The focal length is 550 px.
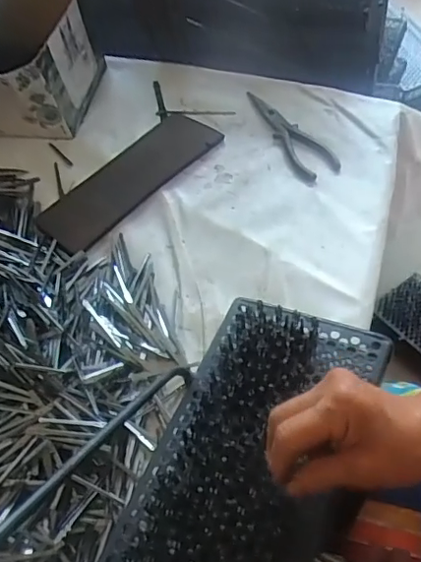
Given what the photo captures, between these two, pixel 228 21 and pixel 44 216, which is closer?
pixel 44 216

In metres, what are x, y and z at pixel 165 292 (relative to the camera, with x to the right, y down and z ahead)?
(-0.050, 0.013, 0.610)

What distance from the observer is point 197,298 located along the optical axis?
23.58 inches

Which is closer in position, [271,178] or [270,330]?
[270,330]

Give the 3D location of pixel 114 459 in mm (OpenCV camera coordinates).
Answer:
(-86, 159, 485)

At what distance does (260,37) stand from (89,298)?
0.495 m

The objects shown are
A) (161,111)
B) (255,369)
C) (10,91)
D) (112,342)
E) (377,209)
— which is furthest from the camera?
(161,111)

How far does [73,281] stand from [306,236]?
10.61 inches

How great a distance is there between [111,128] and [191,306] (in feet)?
1.113

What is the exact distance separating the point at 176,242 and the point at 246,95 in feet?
0.907

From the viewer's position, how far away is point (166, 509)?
15.24 inches

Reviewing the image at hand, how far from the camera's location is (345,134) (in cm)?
72.7

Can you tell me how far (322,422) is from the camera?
12.87 inches

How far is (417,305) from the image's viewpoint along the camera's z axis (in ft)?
3.609

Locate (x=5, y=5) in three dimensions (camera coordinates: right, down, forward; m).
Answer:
(-0.300, -0.403, 0.830)

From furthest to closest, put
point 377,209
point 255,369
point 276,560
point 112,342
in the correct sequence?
point 377,209
point 112,342
point 255,369
point 276,560

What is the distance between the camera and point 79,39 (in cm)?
78.5

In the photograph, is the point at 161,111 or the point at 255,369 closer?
the point at 255,369

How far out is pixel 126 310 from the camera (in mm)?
586

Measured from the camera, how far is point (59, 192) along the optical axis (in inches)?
28.40

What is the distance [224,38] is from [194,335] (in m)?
0.506

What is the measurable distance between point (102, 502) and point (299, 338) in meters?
0.221

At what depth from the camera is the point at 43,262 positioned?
64.7cm
